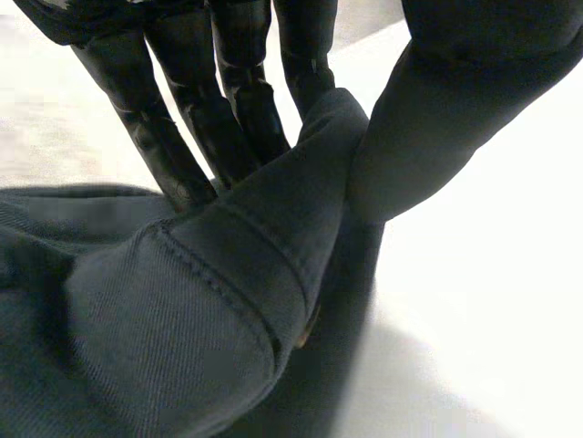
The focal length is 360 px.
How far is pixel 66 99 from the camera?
0.591 meters

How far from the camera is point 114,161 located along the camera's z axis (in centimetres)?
64.0

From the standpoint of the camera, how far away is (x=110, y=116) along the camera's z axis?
638 mm

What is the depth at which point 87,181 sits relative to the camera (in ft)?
2.014

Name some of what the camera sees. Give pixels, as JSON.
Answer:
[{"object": "dark grey shorts", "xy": [183, 302]}]

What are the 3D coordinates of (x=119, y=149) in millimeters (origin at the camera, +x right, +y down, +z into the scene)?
(-313, -132, 646)

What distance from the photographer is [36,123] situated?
56.6 cm

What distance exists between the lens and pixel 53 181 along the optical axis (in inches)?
22.90

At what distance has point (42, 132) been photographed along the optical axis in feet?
1.876

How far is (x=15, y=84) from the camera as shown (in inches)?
21.65

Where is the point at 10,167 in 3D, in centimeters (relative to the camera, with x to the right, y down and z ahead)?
(-43.4, -8.4, 54.6)
